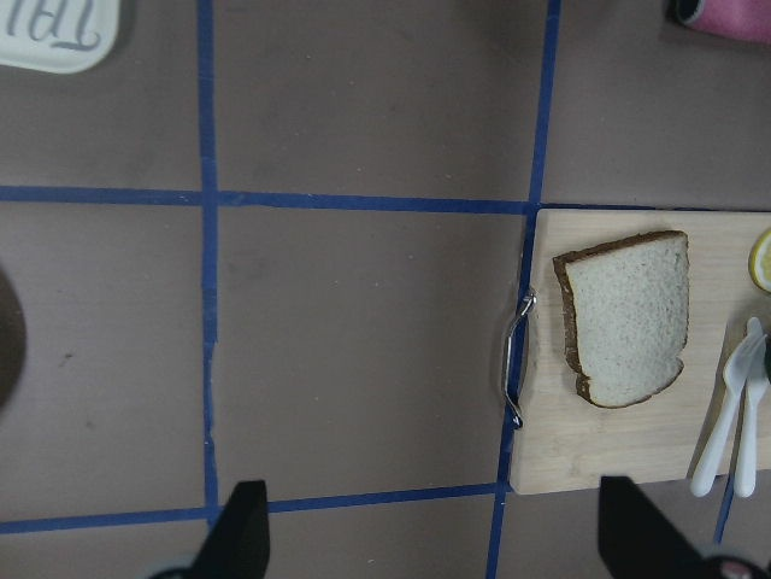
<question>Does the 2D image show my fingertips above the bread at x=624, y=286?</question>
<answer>No.</answer>
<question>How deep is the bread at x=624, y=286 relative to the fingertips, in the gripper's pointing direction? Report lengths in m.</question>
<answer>0.272 m more.</answer>
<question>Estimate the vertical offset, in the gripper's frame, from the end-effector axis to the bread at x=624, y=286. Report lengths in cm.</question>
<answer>It's 3.0 cm up.</answer>
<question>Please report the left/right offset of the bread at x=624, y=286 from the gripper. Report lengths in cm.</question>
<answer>It comes to 16.7 cm right.</answer>
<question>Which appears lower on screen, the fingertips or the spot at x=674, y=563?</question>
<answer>In the photo, the spot at x=674, y=563 appears lower than the fingertips.</answer>
